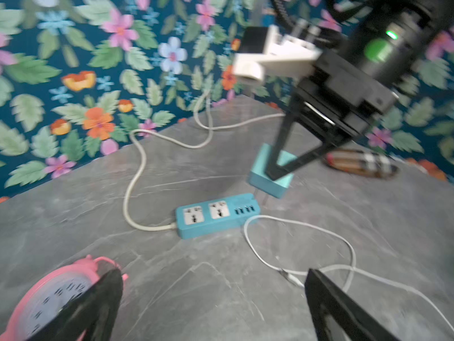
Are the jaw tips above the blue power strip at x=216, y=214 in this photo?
no
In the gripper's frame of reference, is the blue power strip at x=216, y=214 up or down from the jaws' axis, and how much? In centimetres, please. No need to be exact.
14cm down
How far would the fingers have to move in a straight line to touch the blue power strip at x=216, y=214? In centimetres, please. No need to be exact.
26cm
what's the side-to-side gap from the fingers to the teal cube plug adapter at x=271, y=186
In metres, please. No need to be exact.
0.06m right
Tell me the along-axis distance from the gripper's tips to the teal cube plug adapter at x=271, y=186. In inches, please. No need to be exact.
4in
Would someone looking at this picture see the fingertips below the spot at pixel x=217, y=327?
no
